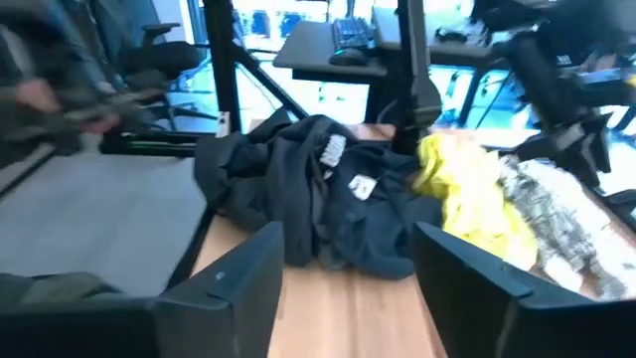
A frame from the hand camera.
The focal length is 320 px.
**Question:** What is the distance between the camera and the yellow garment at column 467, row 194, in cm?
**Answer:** 51.7 cm

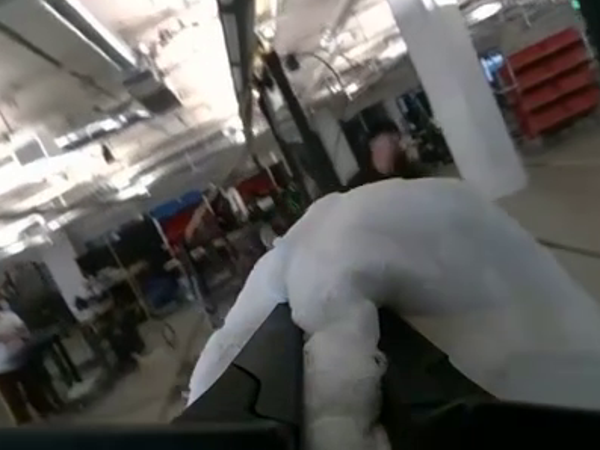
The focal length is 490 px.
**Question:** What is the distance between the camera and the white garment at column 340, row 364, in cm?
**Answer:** 7.6 cm

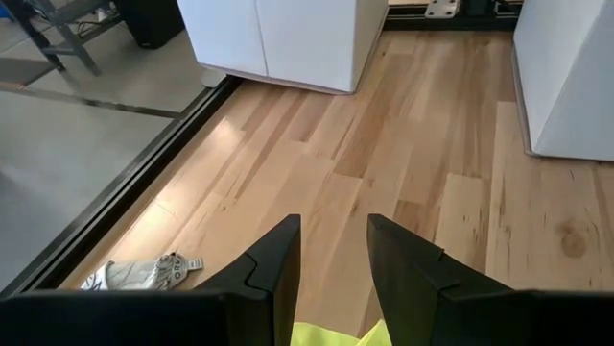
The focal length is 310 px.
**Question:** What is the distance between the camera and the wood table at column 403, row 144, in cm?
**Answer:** 38.9 cm

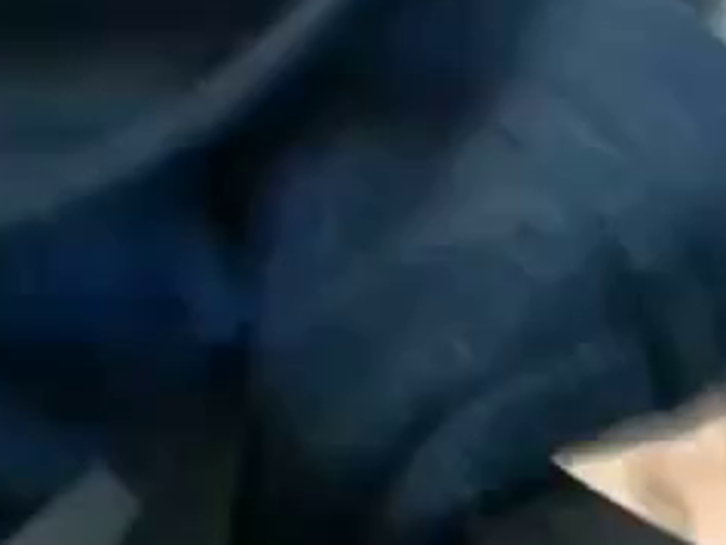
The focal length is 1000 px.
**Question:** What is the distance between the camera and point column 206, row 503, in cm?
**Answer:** 6.9 cm

